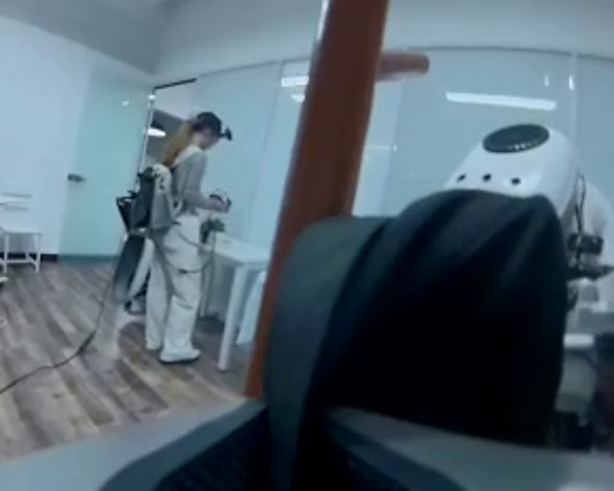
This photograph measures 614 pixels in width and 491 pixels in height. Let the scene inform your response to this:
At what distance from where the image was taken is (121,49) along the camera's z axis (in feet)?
10.494

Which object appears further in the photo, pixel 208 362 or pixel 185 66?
pixel 185 66

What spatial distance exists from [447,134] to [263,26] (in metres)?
2.106

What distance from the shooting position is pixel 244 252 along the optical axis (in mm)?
2180

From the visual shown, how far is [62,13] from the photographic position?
2.474 m

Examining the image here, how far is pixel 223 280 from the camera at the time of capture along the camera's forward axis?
279.0 cm

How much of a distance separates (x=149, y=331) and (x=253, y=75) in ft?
8.161

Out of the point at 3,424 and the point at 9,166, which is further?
the point at 9,166

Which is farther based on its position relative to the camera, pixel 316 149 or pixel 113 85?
pixel 113 85

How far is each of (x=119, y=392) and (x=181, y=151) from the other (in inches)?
58.59

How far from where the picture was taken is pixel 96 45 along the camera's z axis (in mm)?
2919

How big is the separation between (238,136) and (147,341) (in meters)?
1.993

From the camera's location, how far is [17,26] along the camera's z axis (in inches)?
84.04

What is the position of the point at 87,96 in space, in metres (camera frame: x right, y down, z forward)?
(-2.502, -1.771, 3.004)

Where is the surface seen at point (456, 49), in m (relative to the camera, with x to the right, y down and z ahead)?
(1.095, -1.390, 2.019)

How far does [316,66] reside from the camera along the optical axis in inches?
5.20

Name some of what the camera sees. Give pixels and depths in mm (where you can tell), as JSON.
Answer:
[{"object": "black garment", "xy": [432, 316]}, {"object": "coat rack pole", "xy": [352, 34], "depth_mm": 127}, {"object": "cable", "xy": [13, 382]}]

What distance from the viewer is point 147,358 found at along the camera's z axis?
1.876 metres
